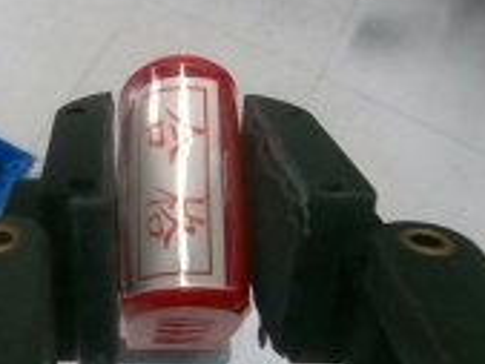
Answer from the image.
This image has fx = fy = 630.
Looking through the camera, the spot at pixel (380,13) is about 33.2 centimetres away.
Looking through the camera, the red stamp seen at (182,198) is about 10.0 centimetres away.
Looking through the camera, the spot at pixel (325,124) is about 28.4 centimetres away.
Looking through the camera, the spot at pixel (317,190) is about 8.5 centimetres away.
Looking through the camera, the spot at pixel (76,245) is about 8.2 centimetres away.
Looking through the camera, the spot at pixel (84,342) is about 8.7 centimetres away.
